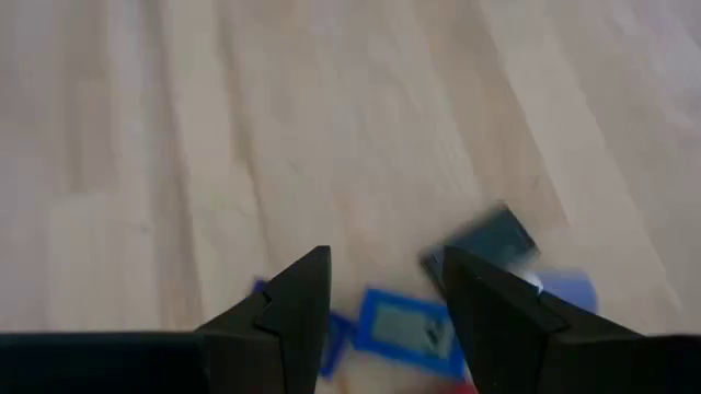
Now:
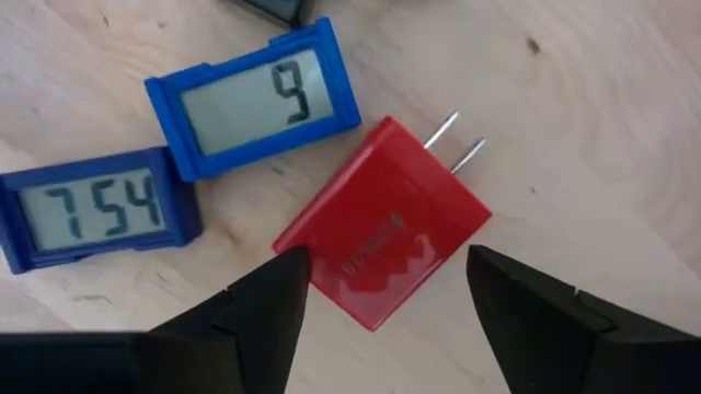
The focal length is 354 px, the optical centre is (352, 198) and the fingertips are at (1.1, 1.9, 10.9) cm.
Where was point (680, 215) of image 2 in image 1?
out of view
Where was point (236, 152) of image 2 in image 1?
[387, 345]
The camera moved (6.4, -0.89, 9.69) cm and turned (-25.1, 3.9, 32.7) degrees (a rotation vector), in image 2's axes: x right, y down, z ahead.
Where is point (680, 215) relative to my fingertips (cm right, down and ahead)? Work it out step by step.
Same point in image 1: out of view, so can't triangulate
Depth by eye ≈ 13.4 cm
Right of the camera ≈ 12.6 cm
Down from the camera ≈ 0.7 cm
From the fingertips = (right, down, depth) - fingertips = (12.6, 0.7, 13.4) - (1.1, 1.9, 10.9) = (11.5, -1.2, 2.5) cm
If I closed now, would that point be between the fingertips? no
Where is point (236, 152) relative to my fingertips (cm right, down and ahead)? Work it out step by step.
Same point in image 1: (387, 345)
Lens distortion: small
Corrected for the turn = (387, 345) rotated by (25.1, -3.9, -32.7) degrees = (389, 157)
Shift in x = 389 - 236 = 153 px
Pixels from centre = 389 - 352 = 37 px
Depth = (focal length × move right - pixels from centre × move ahead) / shift = (354 × 6.4 - 37 × 9.69) / 153 = (2265.6 - 358.53) / 153 = 1907.07 / 153 = 12.5 cm
Right of the camera = (x - centre x) × depth / focal length = (236 - 352) × 12.5 / 354 = -4.1 cm
Down from the camera = (y - centre y) × depth / focal length = (152 - 198) × 12.5 / 354 = -1.6 cm
From the fingertips = (right, down, depth) - fingertips = (-4.1, -1.6, 12.5) - (1.1, 1.9, 10.9) = (-5.2, -3.5, 1.6) cm
If I closed now, would that point be between the fingertips? no
